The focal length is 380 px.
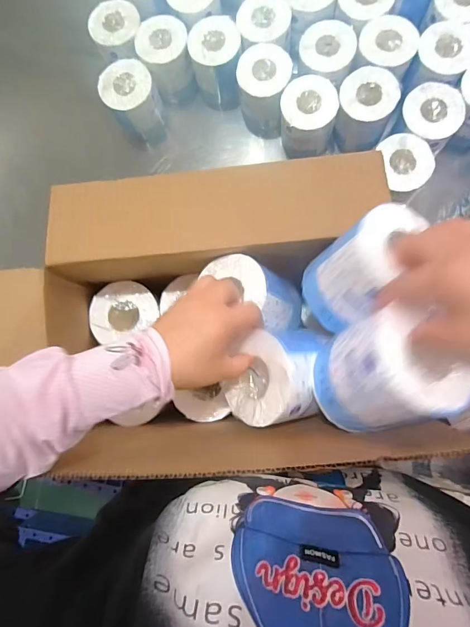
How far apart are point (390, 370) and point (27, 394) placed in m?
0.274

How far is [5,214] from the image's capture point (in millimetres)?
871

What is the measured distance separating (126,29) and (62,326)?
0.616 m

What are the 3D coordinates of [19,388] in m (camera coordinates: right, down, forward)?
(-0.163, 0.057, 0.287)

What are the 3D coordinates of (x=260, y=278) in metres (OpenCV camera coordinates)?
(0.028, -0.038, 0.412)

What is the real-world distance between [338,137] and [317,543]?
2.347 ft

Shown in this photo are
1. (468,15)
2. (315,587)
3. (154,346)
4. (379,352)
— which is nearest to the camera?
(315,587)

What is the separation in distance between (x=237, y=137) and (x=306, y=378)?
627 mm

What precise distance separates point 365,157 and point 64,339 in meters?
0.422

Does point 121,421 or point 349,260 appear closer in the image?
point 349,260

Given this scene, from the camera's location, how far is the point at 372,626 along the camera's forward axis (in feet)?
0.630

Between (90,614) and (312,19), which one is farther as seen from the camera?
(312,19)

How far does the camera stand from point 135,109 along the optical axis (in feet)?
2.330

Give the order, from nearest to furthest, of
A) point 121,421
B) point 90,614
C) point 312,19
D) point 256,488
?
point 90,614
point 256,488
point 121,421
point 312,19

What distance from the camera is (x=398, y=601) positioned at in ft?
0.661

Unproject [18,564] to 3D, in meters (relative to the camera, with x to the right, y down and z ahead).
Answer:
(-0.106, 0.123, 0.187)

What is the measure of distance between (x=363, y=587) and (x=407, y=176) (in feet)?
2.000

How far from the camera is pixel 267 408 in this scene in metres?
0.378

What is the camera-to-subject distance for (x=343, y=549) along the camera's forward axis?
0.218 m

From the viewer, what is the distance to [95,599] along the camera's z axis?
176mm

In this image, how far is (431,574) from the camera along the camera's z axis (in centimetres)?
21.4

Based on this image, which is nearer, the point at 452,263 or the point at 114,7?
the point at 452,263

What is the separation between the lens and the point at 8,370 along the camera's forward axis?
30.0 cm
